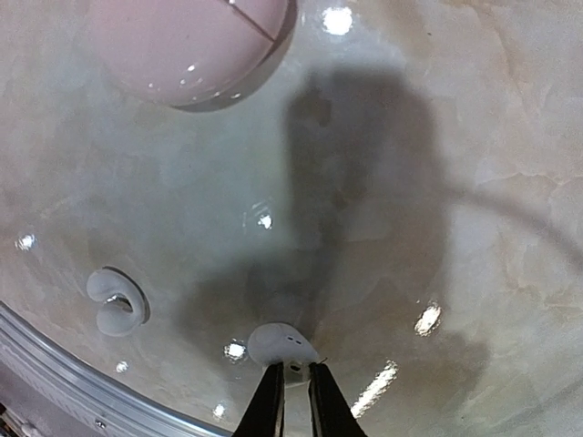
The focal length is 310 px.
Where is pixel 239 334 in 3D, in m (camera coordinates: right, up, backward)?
(-0.020, -0.043, -0.107)

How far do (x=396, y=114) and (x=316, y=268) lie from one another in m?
0.05

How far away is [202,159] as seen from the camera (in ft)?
0.27

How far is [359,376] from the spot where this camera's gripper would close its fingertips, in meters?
0.03

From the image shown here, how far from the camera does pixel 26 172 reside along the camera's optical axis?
0.10m

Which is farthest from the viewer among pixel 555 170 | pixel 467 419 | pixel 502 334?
pixel 467 419

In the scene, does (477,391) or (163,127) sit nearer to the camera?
(163,127)

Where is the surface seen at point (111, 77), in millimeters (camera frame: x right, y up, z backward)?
(-55, 43, -77)

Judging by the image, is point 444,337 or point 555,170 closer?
point 555,170

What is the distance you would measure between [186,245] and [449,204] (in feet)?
0.26

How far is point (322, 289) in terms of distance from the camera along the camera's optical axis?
0.305ft

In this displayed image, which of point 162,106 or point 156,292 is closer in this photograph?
point 162,106

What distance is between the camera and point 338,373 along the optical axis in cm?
10.8

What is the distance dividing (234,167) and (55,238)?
0.10 meters

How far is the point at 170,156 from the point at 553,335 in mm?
152

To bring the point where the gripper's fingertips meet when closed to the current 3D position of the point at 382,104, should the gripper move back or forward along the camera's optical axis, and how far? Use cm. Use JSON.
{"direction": "back", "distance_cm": 2.4}

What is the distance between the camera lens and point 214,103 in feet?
0.25

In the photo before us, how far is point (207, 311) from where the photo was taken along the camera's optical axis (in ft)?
0.35

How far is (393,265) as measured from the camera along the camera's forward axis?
0.09 meters

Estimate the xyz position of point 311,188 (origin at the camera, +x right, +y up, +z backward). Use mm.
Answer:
(5, 8, -81)

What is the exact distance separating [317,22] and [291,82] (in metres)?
0.02

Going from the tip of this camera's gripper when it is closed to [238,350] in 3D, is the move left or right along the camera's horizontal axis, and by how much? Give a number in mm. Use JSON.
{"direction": "left", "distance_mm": 22}

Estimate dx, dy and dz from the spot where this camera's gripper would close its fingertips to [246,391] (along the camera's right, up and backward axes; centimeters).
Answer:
(-2.2, -2.4, -2.9)

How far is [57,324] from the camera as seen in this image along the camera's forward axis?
0.452 ft

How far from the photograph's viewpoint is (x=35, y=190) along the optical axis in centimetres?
10.1

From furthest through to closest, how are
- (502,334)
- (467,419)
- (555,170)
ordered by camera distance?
(467,419) → (502,334) → (555,170)

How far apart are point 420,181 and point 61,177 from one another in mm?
122
